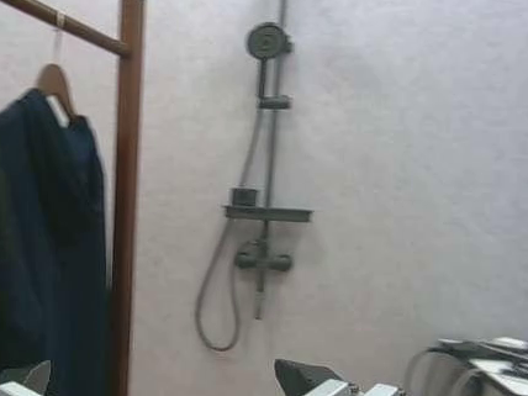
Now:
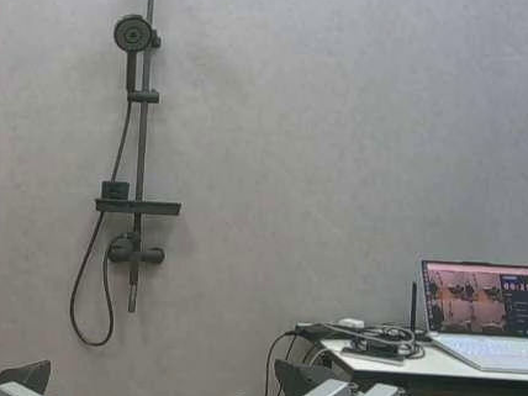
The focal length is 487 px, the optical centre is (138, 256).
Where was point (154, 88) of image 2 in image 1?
[286, 93]
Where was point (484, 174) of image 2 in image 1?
out of view
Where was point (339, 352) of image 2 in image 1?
[496, 373]
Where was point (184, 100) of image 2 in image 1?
[317, 104]
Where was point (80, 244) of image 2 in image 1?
[207, 250]
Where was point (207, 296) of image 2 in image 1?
[338, 306]
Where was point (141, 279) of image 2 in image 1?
[268, 286]
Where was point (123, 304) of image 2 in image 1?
[249, 310]
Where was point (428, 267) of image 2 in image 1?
out of view
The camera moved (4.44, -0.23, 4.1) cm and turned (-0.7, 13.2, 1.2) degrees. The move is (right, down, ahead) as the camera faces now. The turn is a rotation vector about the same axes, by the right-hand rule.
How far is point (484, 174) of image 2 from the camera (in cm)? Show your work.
In image 1: out of view, so can't triangulate
Estimated depth ≈ 165.7 cm
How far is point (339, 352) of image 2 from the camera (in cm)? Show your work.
In image 1: (496, 373)
Lens distortion: small
With the camera's turn undone = (496, 373) rotated by (0.7, -13.2, -1.2) degrees = (347, 347)
Shift in x = 347 - 339 = 8 px, too small to triangulate
Estimated depth ≈ 133.1 cm
